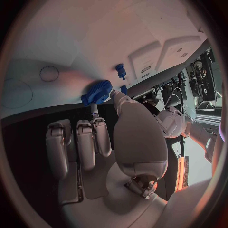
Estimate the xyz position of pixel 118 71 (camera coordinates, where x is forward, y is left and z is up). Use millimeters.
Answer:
(99, -11, 59)

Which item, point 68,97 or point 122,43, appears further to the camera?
point 68,97

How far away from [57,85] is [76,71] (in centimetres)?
3.5

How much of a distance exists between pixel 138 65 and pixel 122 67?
32mm

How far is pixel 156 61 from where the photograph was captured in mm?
99

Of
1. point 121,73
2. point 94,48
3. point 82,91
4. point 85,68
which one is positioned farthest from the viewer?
point 82,91

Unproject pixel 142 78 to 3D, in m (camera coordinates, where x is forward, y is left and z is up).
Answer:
(0.174, -0.093, 0.088)

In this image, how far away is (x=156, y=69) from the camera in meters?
0.14

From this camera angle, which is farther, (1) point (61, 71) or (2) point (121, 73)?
(2) point (121, 73)

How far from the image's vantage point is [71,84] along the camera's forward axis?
0.09 metres

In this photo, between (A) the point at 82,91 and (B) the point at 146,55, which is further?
(A) the point at 82,91

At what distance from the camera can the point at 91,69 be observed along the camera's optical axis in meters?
0.08

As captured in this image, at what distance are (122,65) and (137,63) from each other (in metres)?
0.03

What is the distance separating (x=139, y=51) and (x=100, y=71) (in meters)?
0.07

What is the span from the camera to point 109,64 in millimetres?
89

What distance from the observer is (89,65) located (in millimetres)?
73

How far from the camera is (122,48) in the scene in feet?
0.21

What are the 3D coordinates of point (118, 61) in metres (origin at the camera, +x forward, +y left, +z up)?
(0.088, -0.011, 0.067)

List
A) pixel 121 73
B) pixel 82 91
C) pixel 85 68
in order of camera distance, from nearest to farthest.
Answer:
1. pixel 85 68
2. pixel 121 73
3. pixel 82 91

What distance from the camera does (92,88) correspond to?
4.72 inches

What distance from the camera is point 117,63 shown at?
0.304ft

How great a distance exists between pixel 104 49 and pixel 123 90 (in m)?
0.15
